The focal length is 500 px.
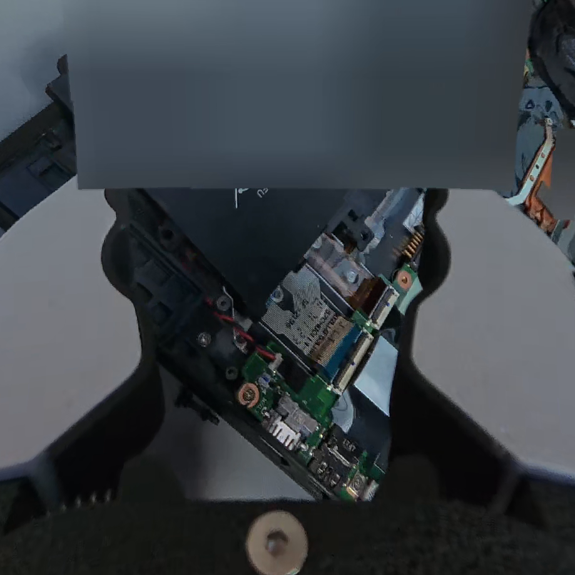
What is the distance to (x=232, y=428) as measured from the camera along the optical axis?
165 mm

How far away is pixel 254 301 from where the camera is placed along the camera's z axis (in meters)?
0.153

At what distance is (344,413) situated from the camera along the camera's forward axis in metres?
0.172

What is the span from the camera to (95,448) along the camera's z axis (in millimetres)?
70

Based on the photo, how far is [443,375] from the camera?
7.4cm

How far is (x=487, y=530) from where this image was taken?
0.055 m

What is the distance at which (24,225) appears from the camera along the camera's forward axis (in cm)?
9.7

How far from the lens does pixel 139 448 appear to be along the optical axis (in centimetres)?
7.9

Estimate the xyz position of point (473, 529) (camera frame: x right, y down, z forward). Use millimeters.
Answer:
(18, 23, 55)

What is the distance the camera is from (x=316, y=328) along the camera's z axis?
170mm
